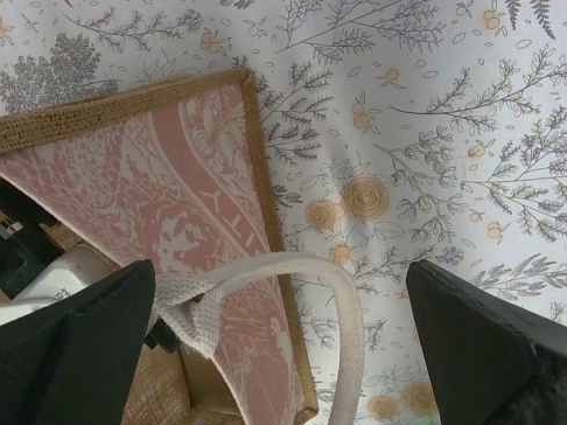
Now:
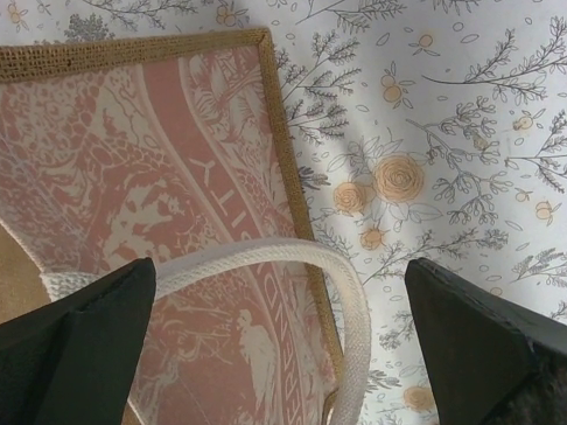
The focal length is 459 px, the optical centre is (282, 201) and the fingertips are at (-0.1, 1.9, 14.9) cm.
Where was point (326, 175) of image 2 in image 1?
[298, 194]
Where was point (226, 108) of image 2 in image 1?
[217, 143]
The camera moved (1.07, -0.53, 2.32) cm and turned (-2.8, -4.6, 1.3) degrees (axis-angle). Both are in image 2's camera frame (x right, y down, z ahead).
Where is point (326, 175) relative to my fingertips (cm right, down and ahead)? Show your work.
Match in image 1: (298, 194)
Lens distortion: small
Without the rotation = (298, 194) rotated by (2.8, 4.6, -1.3) degrees = (335, 171)
Parallax in x = 335 - 326 = 9 px, too small to triangulate
Depth ≈ 37.4 cm
Right of the camera = (x - centre x) * depth / focal length = (326 - 282) * 37.4 / 459 = 3.6 cm
Down from the camera = (y - centre y) * depth / focal length = (175 - 201) * 37.4 / 459 = -2.1 cm
Offset = (right, down, depth) - fingertips = (3.6, -2.1, 37.4) - (-0.1, 1.9, 14.9) = (3.7, -4.0, 22.5) cm
If I closed now, would that point be between the fingertips? no
